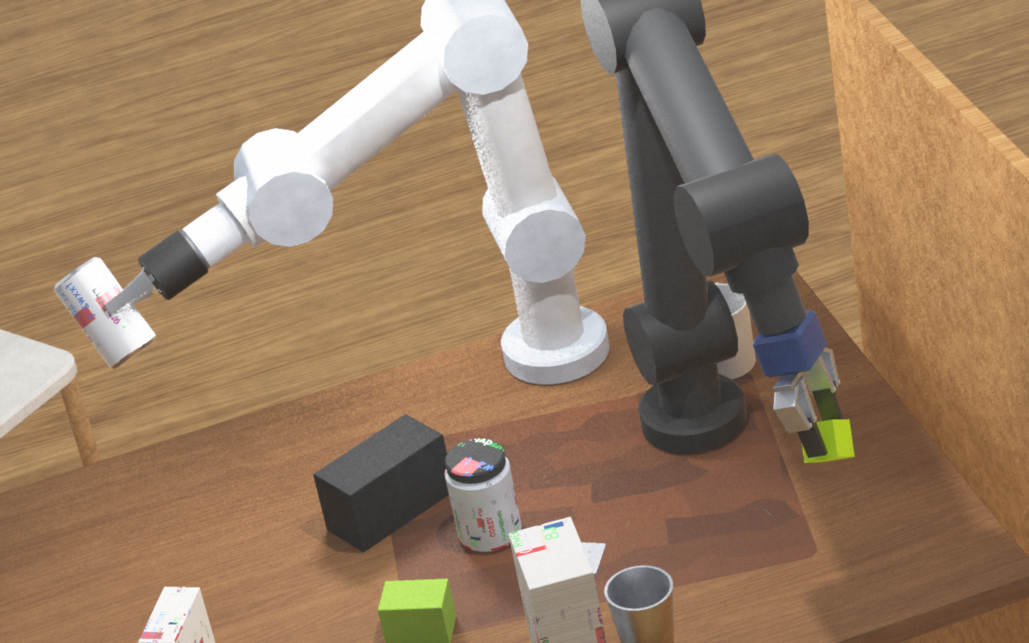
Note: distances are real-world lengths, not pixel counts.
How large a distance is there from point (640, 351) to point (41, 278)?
2.194m

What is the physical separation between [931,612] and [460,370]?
771 mm

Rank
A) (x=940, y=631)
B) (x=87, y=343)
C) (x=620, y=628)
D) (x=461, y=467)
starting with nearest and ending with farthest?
1. (x=620, y=628)
2. (x=461, y=467)
3. (x=940, y=631)
4. (x=87, y=343)

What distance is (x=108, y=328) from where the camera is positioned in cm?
335.6

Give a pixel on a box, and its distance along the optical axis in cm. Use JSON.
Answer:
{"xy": [383, 482], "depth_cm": 330.2}

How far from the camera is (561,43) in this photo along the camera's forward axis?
5.706 metres

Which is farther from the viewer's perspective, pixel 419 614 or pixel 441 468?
pixel 441 468

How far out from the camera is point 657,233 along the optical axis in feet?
10.551

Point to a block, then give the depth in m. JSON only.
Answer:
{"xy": [834, 440], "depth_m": 2.929}

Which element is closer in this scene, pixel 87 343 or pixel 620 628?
pixel 620 628

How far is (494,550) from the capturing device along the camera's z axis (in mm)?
3277

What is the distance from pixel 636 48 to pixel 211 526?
82.6cm

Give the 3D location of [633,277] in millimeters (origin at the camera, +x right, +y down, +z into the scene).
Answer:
(208, -76, 4971)

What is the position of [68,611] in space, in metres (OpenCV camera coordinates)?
(-0.518, 0.337, 3.318)

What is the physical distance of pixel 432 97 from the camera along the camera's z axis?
3.327 meters

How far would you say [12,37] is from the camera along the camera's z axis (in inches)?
240.75

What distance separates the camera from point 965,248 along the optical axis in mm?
3348

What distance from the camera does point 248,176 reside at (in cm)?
339.9

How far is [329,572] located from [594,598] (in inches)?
17.35
